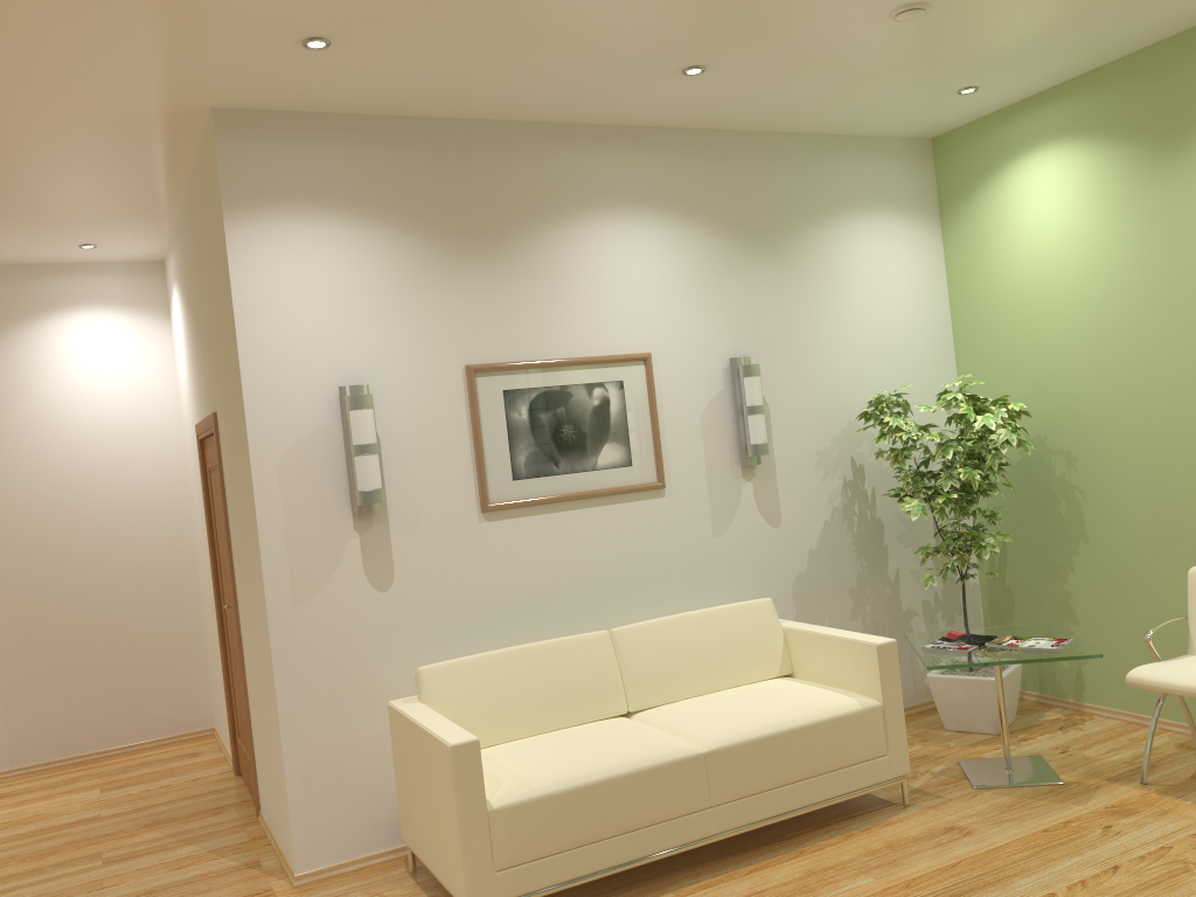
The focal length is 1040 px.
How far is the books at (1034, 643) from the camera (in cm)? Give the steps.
Endpoints: (988, 642), (1067, 645)
Physical size ≈ 36.1 cm
Size in pixels = √((1067 − 988)² + (645 − 642)²) = 79 px
Distance from the camera = focal length × physical size ÷ size in pixels = 1040 × 36.1 ÷ 79 = 475.2 cm
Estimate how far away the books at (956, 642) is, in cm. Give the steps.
Endpoints: (924, 646), (996, 636)
Physical size ≈ 34.5 cm
Size in pixels = √((996 − 924)² + (646 − 636)²) = 73 px
Distance from the camera = focal length × physical size ÷ size in pixels = 1040 × 34.5 ÷ 73 = 491.5 cm
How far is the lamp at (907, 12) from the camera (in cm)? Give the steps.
Endpoints: (890, 15), (930, 5)
Physical size ≈ 16.9 cm
Size in pixels = √((930 − 890)² + (15 − 5)²) = 41 px
Distance from the camera = focal length × physical size ÷ size in pixels = 1040 × 16.9 ÷ 41 = 428.7 cm
